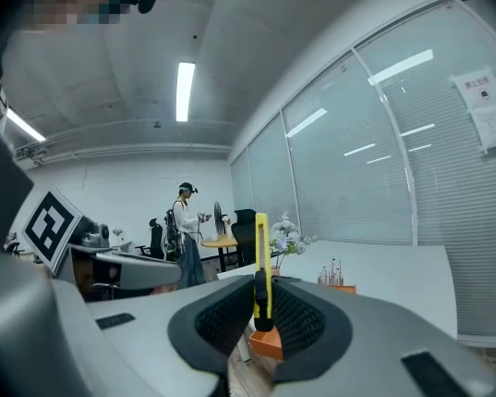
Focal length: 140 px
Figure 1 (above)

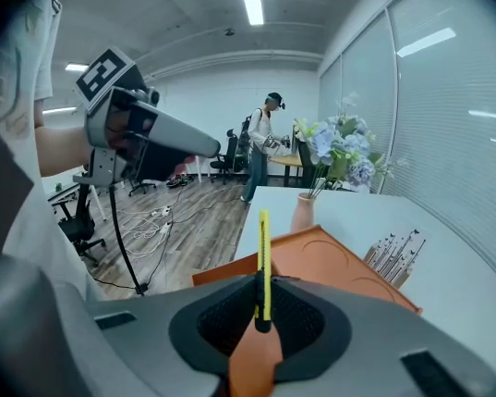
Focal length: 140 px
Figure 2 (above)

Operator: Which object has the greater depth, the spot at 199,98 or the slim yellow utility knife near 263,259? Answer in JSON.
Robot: {"value": "spot at 199,98"}
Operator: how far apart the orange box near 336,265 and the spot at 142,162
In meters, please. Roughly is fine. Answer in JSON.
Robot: {"value_m": 0.3}
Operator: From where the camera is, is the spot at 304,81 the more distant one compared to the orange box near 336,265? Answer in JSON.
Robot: {"value": true}
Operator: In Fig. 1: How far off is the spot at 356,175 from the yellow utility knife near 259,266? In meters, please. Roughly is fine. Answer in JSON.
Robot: {"value_m": 1.2}
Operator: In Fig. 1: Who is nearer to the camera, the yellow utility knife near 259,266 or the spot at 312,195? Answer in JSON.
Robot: {"value": "yellow utility knife near 259,266"}
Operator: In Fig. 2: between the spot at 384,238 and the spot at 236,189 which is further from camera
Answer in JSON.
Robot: {"value": "spot at 236,189"}
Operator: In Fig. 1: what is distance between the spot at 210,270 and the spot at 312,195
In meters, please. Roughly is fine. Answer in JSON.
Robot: {"value_m": 2.5}
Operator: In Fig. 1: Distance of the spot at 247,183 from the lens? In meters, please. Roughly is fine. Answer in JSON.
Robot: {"value_m": 2.9}
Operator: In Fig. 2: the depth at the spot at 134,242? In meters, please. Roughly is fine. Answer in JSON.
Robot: {"value_m": 1.6}
